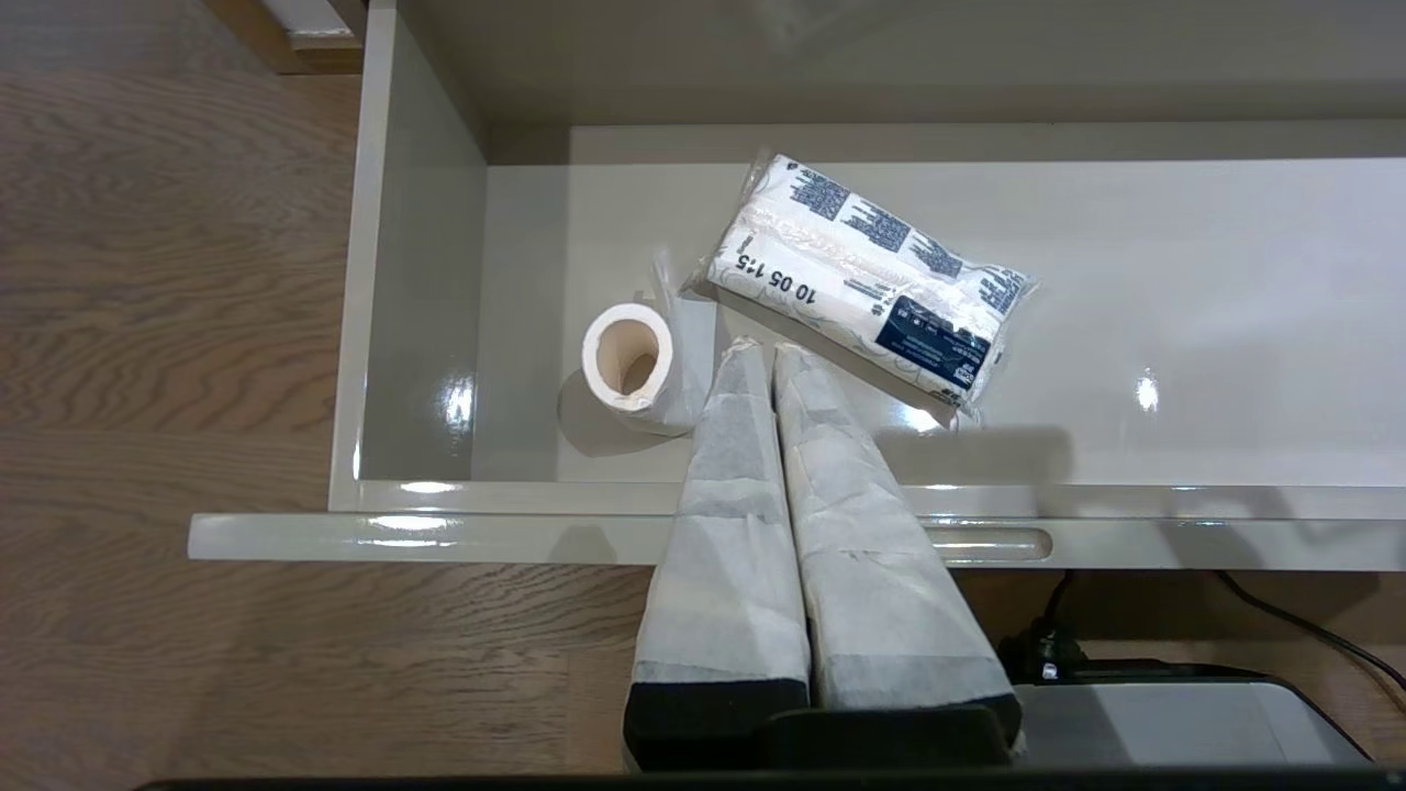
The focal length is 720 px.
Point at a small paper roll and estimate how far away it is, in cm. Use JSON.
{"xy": [642, 393], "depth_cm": 39.5}
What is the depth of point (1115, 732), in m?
0.591
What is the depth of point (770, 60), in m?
0.444
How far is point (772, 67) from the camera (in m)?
0.453
